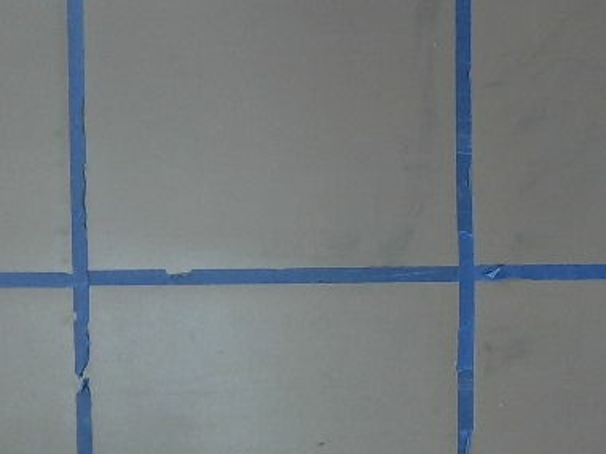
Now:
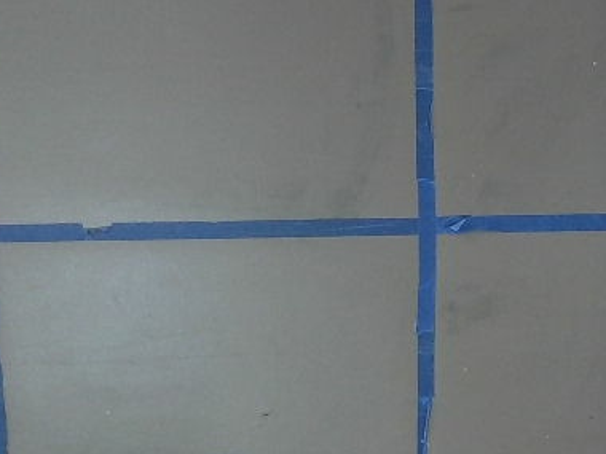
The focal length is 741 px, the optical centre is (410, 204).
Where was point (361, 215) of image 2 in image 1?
[408, 264]
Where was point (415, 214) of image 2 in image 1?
[456, 262]
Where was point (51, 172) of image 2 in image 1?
[142, 225]
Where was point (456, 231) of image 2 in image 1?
[492, 278]
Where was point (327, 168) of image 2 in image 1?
[379, 222]
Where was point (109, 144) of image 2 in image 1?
[191, 200]
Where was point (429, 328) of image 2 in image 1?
[468, 367]
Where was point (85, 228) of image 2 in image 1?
[168, 274]
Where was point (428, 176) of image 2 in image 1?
[467, 229]
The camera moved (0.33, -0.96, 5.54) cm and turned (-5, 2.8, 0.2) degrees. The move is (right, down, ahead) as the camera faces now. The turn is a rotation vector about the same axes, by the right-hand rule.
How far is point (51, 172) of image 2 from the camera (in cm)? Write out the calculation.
Same point in image 1: (142, 225)
Lens distortion: small
With the camera's turn undone = (142, 225) rotated by (5, -2.8, -0.2) degrees = (100, 161)
Disparity in x = 100 − 51 = 49 px
Pixels from centre = 100 − 410 = -310 px
Depth = (focal length × move right − pixels from centre × move ahead) / disparity = (741 × 0.33 − (-310) × 5.54) / 49 = (244.53 − (-1717.4)) / 49 = 1961.93 / 49 = 40.0 cm
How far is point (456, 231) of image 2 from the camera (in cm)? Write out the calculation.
Same point in image 1: (492, 278)
Lens distortion: small
With the camera's turn undone = (492, 278) rotated by (5, -2.8, -0.2) degrees = (455, 213)
Disparity in y = 213 − 231 = -18 px
Pixels from centre = 213 − 204 = 9 px
Depth = (focal length × move down − pixels from centre × move ahead) / disparity = (741 × (-0.96) − 9 × 5.54) / (-18) = (-711.36 − 49.86) / (-18) = -761.22 / (-18) = 42.3 cm
